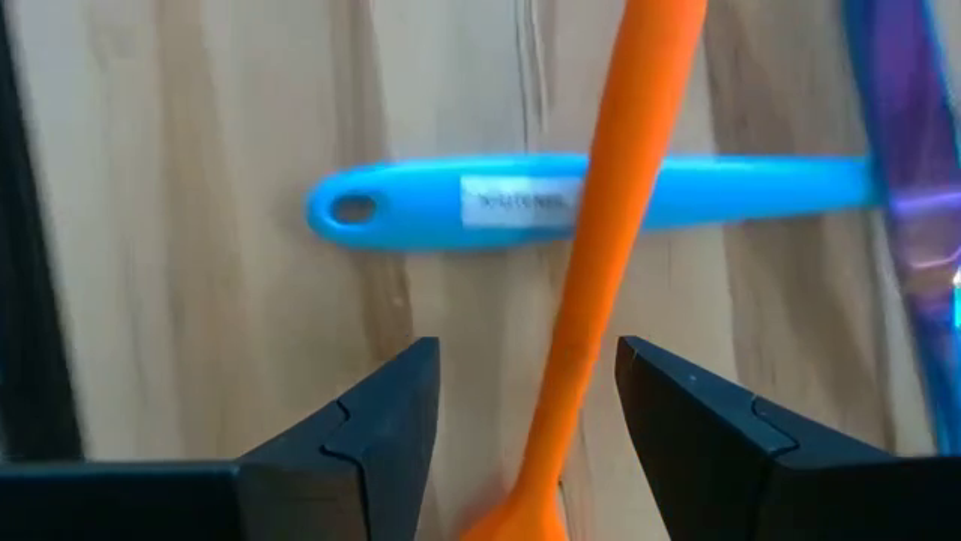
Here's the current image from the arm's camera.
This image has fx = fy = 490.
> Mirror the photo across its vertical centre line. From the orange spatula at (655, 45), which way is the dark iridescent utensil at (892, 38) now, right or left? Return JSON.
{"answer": "left"}
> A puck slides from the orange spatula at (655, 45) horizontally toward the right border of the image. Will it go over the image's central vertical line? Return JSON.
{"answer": "no"}
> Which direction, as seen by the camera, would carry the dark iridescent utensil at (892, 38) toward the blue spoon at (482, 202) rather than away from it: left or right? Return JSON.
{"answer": "left"}
